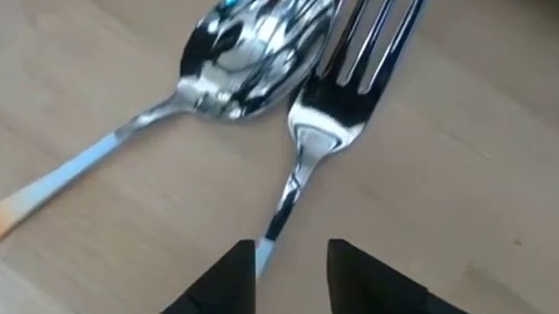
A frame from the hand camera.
If you cut out the spoon at pixel (241, 47) and the fork at pixel (342, 79) and pasted them in a row keeping their left-to-right order, which would be leftmost, the fork at pixel (342, 79) or the spoon at pixel (241, 47)?
the spoon

Suppose the spoon at pixel (241, 47) is pushed on its left side, camera view. Does it slide toward the fork at pixel (342, 79)?
yes

